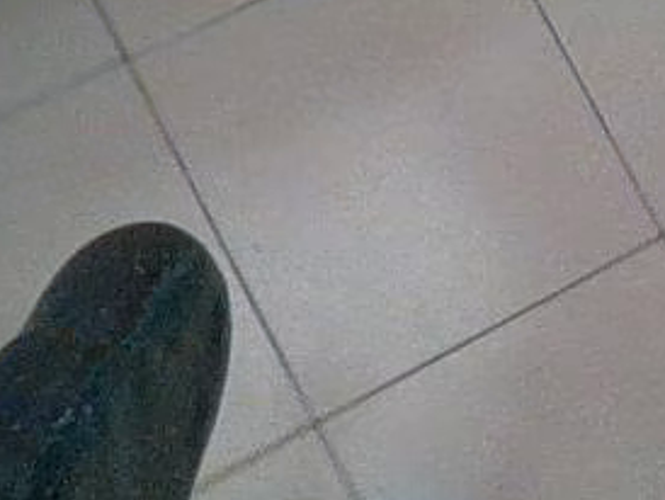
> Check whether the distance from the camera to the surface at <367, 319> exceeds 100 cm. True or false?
False.
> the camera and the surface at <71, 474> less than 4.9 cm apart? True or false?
False.
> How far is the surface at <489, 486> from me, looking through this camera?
68.1 cm.
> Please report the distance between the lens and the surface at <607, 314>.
69.8 cm.
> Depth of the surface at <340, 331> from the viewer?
70.1 cm.
